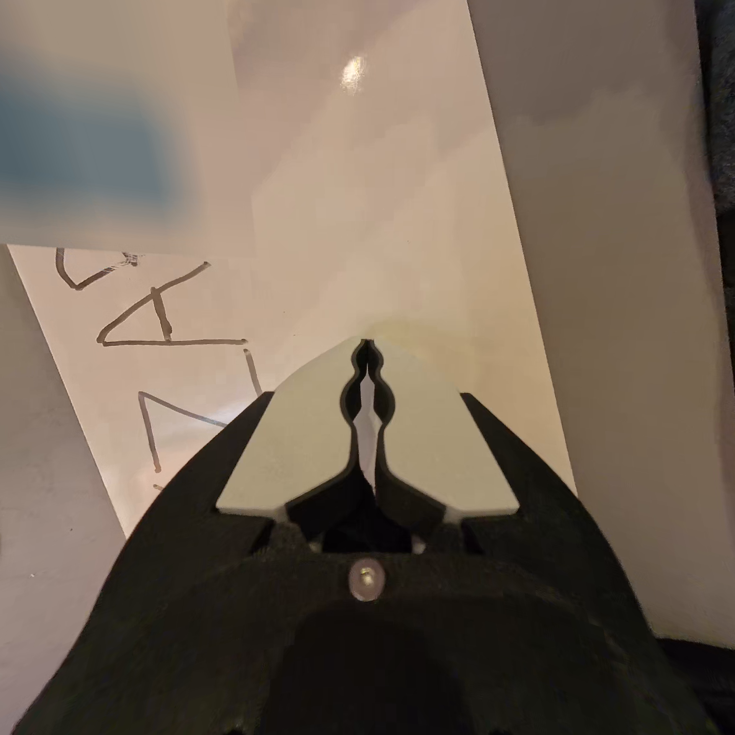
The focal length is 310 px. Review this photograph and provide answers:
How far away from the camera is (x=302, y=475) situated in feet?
0.228

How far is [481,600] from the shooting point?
0.047m

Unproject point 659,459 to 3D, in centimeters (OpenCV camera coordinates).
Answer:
(14.0, 4.4, 14.8)

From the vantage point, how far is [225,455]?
0.243 feet

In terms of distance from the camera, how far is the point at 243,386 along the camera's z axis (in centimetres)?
15.2

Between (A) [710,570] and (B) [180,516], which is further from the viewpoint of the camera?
(A) [710,570]

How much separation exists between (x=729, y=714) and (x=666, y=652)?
38 mm

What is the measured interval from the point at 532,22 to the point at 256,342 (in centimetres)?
17.9

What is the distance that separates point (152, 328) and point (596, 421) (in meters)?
0.219

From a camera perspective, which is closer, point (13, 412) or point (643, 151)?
point (643, 151)

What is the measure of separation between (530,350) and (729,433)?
102 mm

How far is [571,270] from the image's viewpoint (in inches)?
5.47

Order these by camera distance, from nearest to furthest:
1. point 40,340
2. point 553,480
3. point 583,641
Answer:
point 583,641 → point 553,480 → point 40,340

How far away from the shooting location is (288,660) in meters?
0.041

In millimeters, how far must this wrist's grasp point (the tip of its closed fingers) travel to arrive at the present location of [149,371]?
110

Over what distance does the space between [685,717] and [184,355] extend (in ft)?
0.586

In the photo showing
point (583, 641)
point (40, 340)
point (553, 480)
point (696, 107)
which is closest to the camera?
point (583, 641)

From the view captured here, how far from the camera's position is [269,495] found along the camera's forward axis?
0.215 ft

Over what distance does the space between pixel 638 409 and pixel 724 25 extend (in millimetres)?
152

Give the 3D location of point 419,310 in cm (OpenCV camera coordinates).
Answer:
(2.4, -2.7, 14.4)

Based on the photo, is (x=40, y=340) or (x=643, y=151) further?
(x=40, y=340)

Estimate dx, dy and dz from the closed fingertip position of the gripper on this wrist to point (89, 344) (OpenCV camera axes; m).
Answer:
(-0.137, -0.001, 0.009)

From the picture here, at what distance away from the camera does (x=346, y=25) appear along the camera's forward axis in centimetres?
12.9

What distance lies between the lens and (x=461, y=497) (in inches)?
2.57

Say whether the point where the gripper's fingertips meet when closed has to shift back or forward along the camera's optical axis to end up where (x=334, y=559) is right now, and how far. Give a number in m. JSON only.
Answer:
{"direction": "back", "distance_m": 0.091}

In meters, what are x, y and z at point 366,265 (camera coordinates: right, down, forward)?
(0.000, -0.047, 0.142)

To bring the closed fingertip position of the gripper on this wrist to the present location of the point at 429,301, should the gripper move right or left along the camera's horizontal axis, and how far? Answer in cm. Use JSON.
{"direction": "right", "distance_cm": 2.8}
